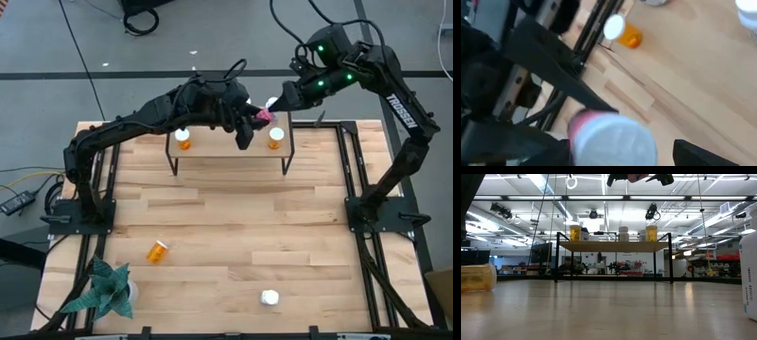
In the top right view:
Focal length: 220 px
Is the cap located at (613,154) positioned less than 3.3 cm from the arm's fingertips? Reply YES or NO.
YES
